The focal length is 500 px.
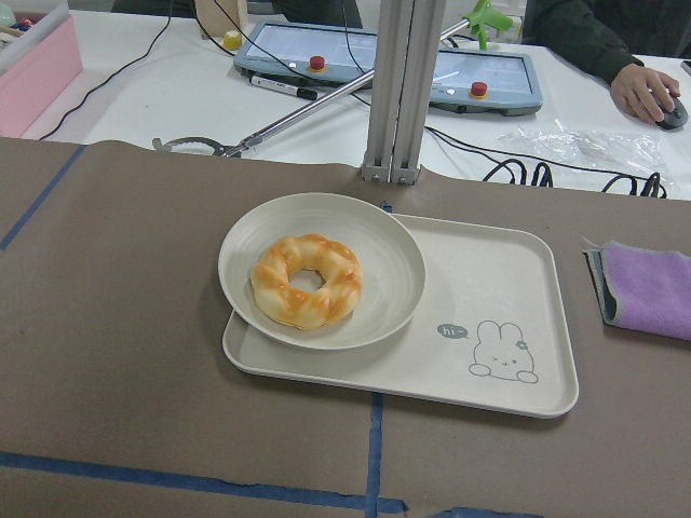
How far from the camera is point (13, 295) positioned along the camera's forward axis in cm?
47.8

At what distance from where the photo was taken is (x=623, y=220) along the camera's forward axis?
1.967 feet

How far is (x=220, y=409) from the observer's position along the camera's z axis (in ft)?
1.336

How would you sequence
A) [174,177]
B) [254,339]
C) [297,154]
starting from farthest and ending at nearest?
[297,154], [174,177], [254,339]

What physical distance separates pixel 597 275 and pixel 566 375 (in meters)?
0.140

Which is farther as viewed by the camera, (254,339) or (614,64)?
(614,64)

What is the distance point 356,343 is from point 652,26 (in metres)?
1.272

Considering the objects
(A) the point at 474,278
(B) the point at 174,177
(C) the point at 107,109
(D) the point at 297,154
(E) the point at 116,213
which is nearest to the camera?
(A) the point at 474,278

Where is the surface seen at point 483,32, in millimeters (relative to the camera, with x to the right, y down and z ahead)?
(294, -493, 1078)

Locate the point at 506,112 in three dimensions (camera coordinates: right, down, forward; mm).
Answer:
(300, -279, 938)

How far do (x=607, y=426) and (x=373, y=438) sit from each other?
19.5 cm

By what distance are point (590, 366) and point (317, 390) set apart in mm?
247

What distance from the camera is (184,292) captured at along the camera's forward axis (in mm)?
489

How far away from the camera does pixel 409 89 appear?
52.8cm

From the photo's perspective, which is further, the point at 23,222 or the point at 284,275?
the point at 23,222

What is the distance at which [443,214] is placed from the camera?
591mm

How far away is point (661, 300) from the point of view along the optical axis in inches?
19.39

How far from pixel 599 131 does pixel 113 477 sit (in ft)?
3.086

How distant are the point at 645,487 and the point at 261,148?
2.274ft

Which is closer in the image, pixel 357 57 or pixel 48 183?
pixel 48 183

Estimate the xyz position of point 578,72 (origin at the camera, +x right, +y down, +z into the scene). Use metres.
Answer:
(0.507, -0.413, 1.095)

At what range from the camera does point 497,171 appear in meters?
0.685

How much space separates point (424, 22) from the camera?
481 millimetres
